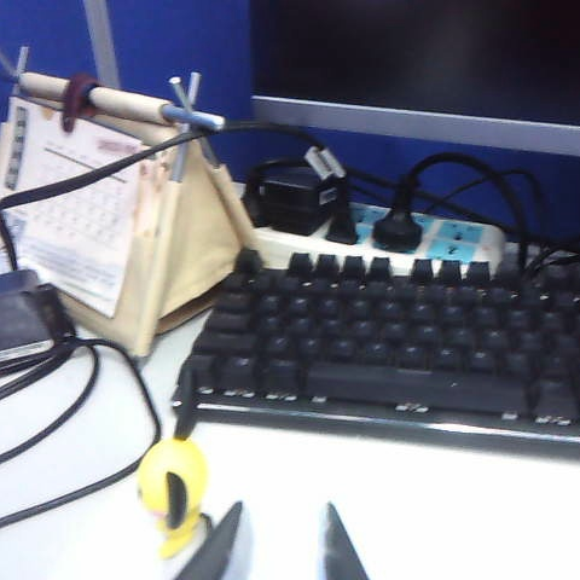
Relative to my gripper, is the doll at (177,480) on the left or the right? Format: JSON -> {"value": "left"}
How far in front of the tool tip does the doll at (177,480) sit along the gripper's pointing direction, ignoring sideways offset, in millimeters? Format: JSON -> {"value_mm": 85}
